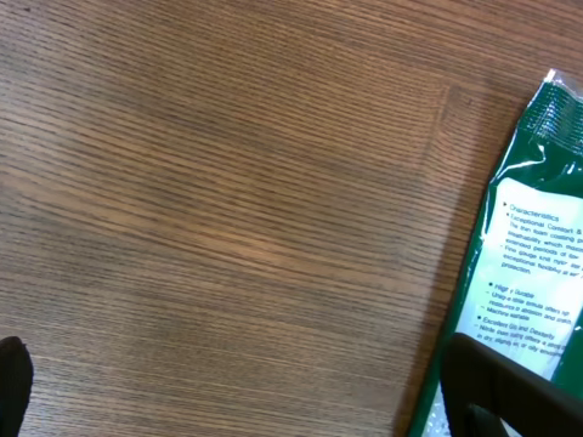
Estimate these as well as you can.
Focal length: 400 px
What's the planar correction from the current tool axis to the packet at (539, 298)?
right by 0.137 m and down by 0.036 m
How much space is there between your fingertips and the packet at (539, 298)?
0.159 m
